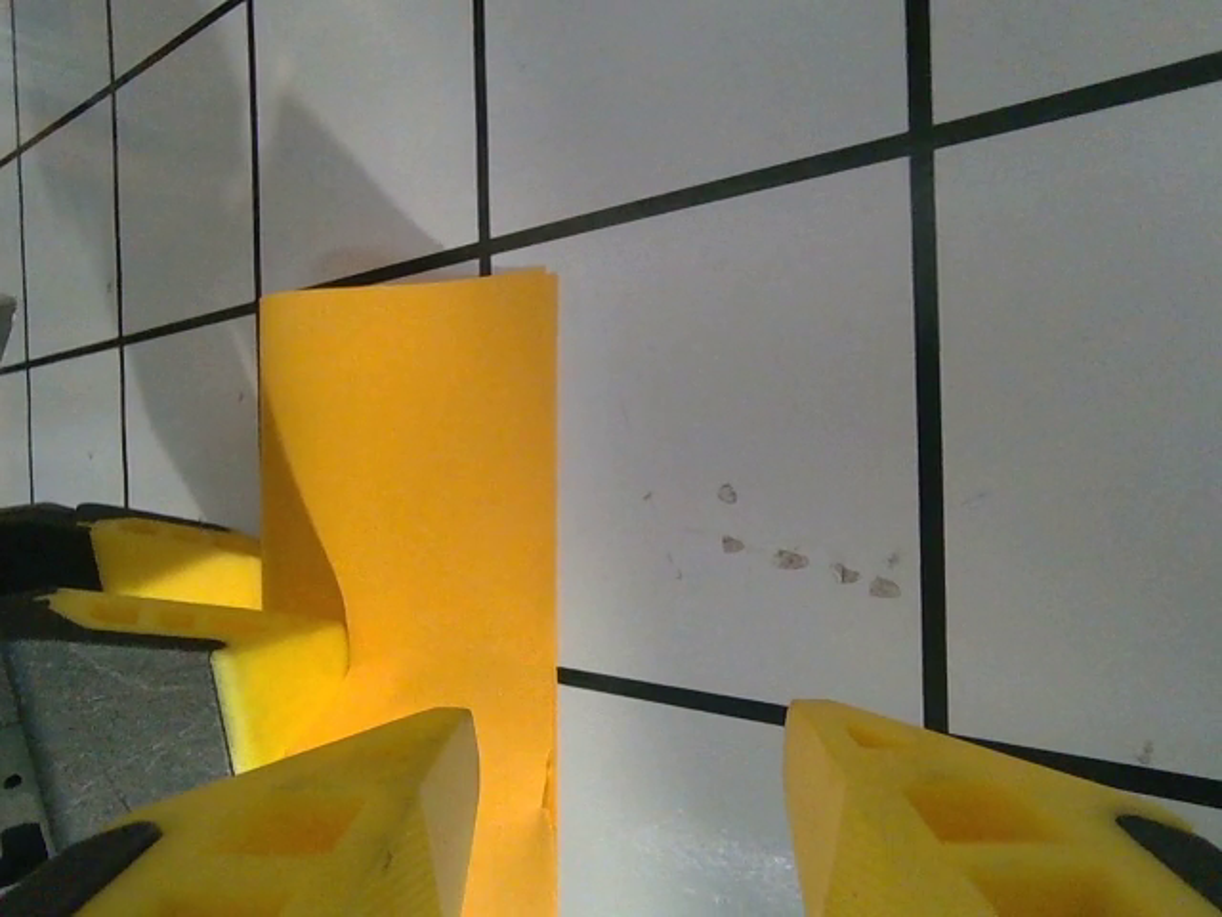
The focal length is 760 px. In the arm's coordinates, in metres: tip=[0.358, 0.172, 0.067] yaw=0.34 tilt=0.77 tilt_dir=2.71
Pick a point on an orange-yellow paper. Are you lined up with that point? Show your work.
Orange-yellow paper: pixel (409, 396)
Where the gripper would land if lowered vertically: (799, 661)
Offset right in the image ≈ -0.100 m
Offset up in the image ≈ 0.058 m
Image right, in the arm's axes = (cos(yaw), sin(yaw)) = (cos(0.34), sin(0.34)) = (0.943, 0.333)
Image up, in the arm's axes = (-sin(yaw), cos(yaw)) = (-0.333, 0.943)
Move = offset right · image right + offset up · image up = -0.100 · (0.943, 0.333) + 0.058 · (-0.333, 0.943) = (-0.114, 0.021) m
New position = tip + move = (0.358, 0.172) + (-0.114, 0.021) = (0.244, 0.193) m
Length of the move = √((-0.114)² + 0.021²) = 0.116 m
Lined up (within 0.02 m)? 0.116 ≥ 0.02, so no
